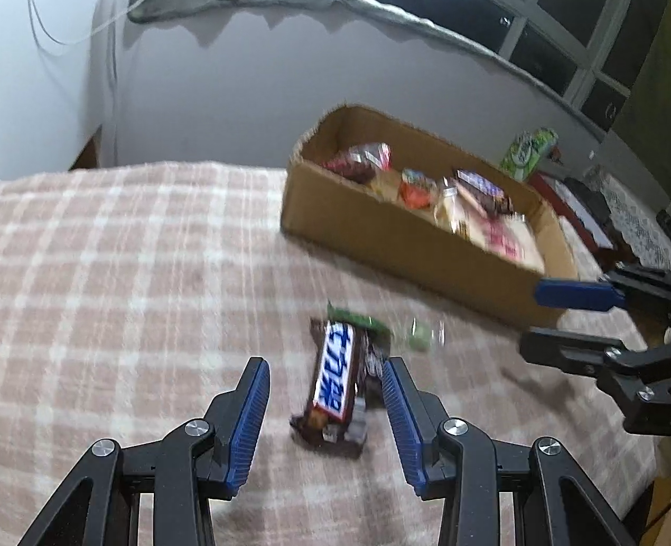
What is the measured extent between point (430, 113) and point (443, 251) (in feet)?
2.195

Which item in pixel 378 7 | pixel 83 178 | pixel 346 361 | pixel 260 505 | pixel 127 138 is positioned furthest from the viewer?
pixel 127 138

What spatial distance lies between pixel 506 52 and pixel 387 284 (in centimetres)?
181.7

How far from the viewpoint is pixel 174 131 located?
0.615 meters

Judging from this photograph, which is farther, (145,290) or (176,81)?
(176,81)

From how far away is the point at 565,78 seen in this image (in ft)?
4.691

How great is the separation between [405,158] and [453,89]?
0.527m

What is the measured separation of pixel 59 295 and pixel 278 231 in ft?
0.565

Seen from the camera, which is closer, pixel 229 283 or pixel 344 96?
pixel 229 283

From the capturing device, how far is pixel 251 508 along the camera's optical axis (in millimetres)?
121

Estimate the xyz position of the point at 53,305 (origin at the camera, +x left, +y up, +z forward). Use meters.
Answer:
(0.184, -0.019, 0.152)

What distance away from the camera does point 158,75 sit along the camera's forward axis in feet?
1.654

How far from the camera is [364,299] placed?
0.231 meters

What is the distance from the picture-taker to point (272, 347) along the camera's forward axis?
187 mm

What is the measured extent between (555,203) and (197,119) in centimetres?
93.6

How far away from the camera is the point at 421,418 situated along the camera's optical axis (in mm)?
82

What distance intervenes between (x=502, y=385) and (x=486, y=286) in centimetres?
7.6

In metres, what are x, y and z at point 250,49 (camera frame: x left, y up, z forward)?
(0.166, 0.451, 0.526)

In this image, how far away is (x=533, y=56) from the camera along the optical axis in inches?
51.29

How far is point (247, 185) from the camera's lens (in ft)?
0.920

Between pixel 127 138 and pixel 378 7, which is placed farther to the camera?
pixel 127 138

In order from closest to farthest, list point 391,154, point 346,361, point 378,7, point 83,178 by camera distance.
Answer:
point 346,361 → point 83,178 → point 391,154 → point 378,7

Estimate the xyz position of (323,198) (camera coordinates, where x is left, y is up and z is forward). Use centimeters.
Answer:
(0.8, 5.1, 21.7)
